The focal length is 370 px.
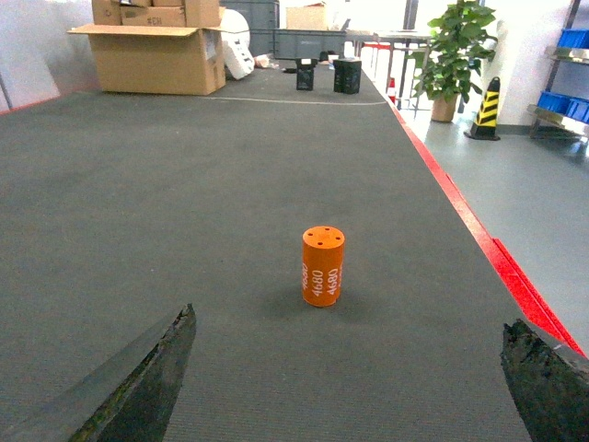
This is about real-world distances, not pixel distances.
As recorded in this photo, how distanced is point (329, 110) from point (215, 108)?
1.304ft

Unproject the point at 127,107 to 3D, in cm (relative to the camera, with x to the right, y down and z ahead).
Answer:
(-60.2, -42.0, 125.9)

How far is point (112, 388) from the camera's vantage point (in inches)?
2.74

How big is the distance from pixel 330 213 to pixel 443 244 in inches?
7.10

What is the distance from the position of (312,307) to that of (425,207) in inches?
13.03

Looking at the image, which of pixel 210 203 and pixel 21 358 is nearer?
pixel 21 358

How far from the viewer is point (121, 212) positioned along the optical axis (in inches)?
23.24

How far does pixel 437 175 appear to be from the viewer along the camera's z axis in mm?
766

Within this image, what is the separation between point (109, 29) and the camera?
50.43 inches

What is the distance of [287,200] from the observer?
64.5 cm

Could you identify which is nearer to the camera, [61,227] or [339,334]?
[339,334]

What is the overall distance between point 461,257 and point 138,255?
43.4 cm

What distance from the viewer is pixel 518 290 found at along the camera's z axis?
440mm

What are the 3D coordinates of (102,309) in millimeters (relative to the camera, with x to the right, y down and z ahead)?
(-215, 87, 393)

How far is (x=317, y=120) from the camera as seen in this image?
1.159 m

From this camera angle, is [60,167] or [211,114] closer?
[60,167]

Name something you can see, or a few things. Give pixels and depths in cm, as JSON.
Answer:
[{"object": "orange cap", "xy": [322, 265], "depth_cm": 37.9}]

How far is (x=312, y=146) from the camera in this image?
3.031ft
